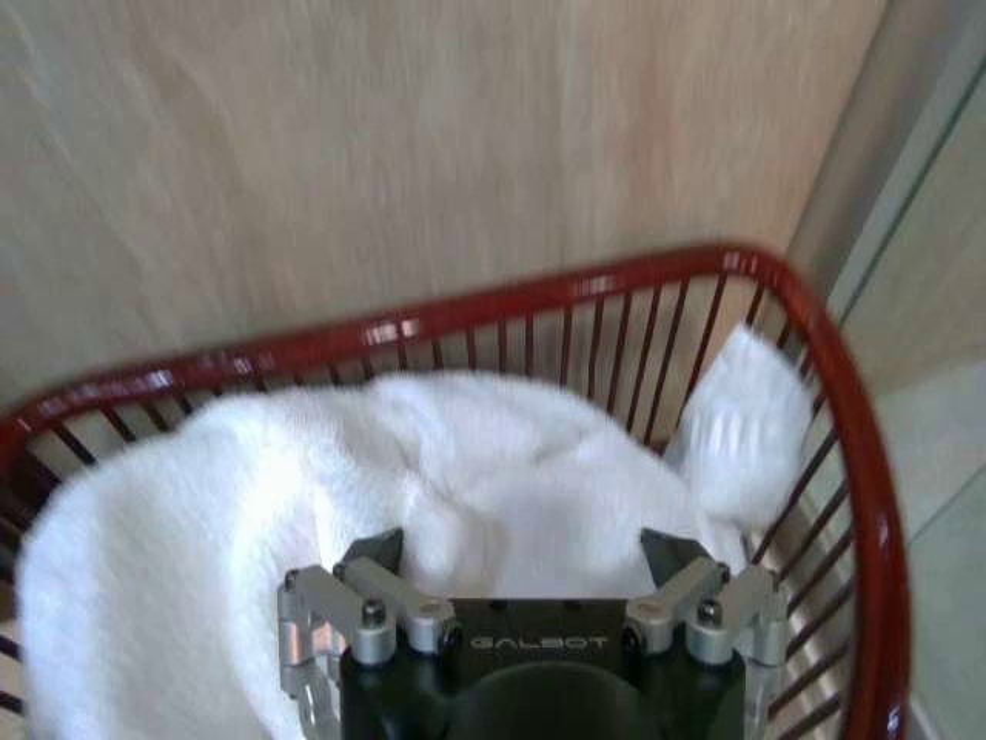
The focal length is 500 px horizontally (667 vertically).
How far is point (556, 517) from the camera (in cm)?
23.6
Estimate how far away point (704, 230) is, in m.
0.305
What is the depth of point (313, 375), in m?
0.256
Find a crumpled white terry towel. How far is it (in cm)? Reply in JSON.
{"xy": [462, 494], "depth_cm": 23.7}
